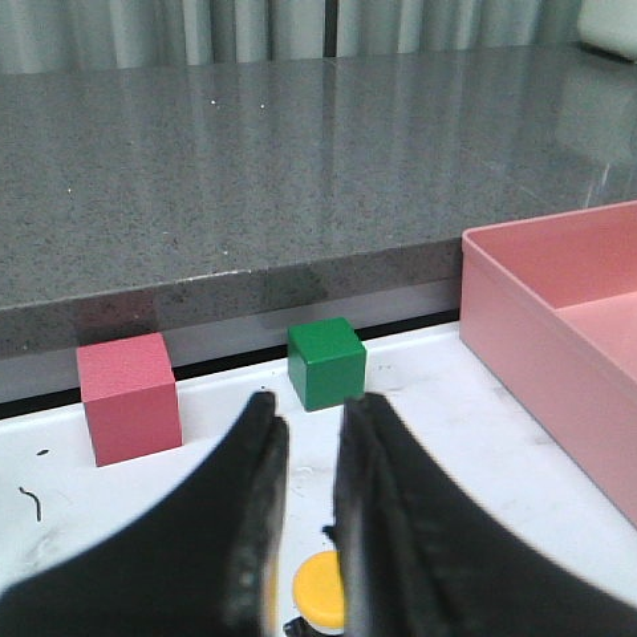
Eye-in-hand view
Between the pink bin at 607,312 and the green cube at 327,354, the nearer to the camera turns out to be the green cube.
